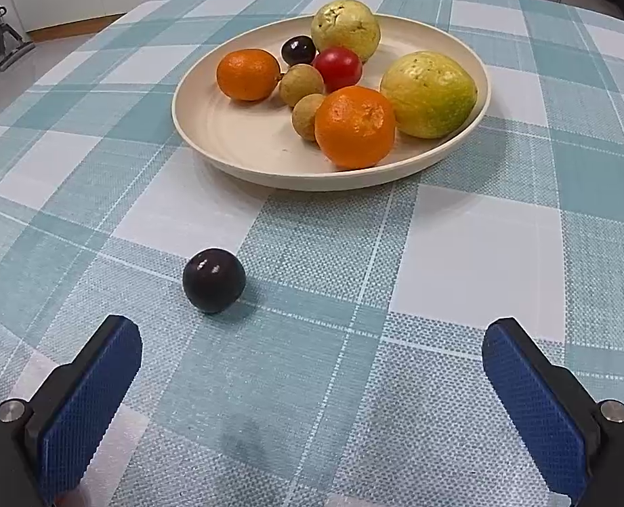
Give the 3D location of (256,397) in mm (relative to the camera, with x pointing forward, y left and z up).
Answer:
(154, 21, -56)

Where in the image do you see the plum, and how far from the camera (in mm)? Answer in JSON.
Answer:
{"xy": [213, 280], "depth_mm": 165}

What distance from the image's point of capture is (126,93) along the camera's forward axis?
0.315 meters

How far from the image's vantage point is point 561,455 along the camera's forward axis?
65 mm

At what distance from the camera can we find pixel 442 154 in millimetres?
188

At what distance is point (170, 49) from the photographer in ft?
1.189

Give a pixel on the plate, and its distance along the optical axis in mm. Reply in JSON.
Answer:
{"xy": [253, 153], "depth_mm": 235}

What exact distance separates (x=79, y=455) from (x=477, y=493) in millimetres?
124

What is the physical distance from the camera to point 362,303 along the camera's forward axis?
0.174 meters

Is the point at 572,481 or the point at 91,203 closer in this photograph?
the point at 572,481

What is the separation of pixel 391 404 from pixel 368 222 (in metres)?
0.089

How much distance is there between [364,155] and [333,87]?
0.265 feet

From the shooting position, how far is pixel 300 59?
280 millimetres

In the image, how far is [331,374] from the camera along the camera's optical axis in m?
0.156

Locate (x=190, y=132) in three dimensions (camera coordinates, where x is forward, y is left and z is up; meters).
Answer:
(0.230, 0.072, 0.070)

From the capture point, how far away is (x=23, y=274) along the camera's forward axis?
204 millimetres

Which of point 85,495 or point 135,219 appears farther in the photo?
point 135,219

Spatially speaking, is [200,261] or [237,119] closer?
[200,261]

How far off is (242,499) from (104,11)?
2.178 meters
